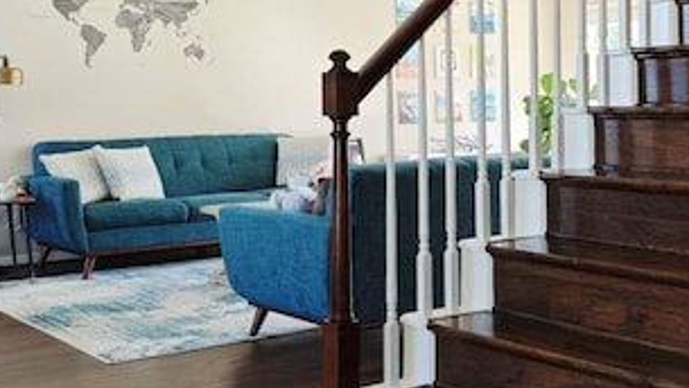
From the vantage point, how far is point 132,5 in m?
8.01

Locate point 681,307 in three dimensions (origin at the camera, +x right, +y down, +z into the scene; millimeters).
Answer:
(822, 280, 2582)

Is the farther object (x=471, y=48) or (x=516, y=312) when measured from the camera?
(x=471, y=48)

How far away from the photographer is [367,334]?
16.1 ft

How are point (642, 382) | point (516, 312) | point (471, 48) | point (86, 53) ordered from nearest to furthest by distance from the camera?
point (642, 382), point (516, 312), point (86, 53), point (471, 48)

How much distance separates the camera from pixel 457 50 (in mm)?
9590

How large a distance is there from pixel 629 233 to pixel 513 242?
1.15 feet

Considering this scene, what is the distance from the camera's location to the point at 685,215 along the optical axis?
2819mm

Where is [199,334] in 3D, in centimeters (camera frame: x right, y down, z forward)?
(-65, 64, 503)

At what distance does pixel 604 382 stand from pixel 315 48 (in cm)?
675

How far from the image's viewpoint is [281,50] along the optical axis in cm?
883

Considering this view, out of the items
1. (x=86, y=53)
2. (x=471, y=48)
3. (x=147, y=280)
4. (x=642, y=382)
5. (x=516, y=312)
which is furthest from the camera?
(x=471, y=48)

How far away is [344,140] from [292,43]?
19.5ft

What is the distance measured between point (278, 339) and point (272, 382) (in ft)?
2.43

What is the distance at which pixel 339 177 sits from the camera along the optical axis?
10.1 ft

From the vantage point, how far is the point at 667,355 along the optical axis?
258 cm

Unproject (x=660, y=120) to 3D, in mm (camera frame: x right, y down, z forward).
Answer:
(960, -221, 3178)

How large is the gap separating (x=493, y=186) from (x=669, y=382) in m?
2.15

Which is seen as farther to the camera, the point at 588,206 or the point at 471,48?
the point at 471,48

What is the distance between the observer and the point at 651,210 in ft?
9.56

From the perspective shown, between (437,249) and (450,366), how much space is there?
1494mm

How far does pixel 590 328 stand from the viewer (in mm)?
2824

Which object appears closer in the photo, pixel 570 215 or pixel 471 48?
pixel 570 215
